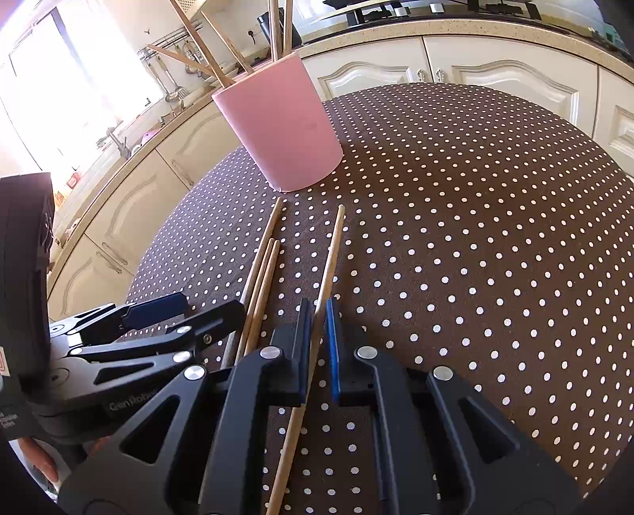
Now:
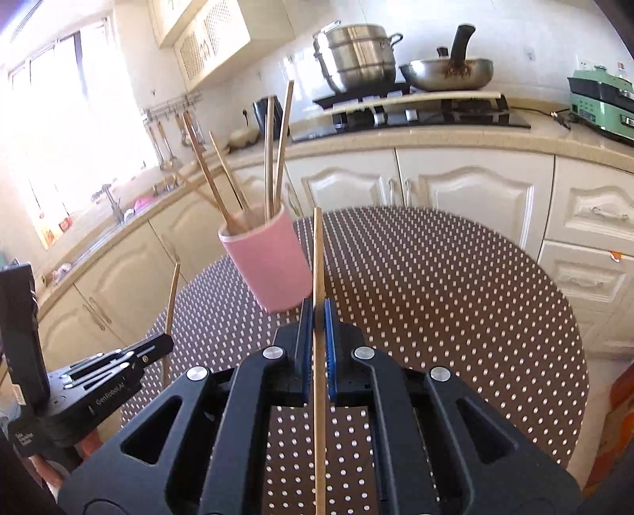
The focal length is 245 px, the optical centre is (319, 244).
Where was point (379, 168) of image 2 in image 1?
[405, 60]
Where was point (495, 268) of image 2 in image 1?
[566, 146]
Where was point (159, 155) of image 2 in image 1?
[163, 88]
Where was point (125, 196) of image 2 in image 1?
[132, 135]
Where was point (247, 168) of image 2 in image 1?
hidden
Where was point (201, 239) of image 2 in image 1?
[215, 158]
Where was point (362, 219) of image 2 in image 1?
[395, 93]
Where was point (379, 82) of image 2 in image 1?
out of view
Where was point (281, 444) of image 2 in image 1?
hidden
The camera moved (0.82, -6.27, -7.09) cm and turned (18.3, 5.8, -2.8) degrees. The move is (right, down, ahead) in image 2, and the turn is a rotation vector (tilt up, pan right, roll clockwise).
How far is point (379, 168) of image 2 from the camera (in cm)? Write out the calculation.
Same point in image 1: (405, 60)
Lens distortion: too large to triangulate
Depth by eye ≈ 62.8 cm
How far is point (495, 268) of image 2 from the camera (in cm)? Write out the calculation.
Same point in image 1: (566, 146)
Lens distortion: too large to triangulate
Depth by eye ≈ 23.4 cm
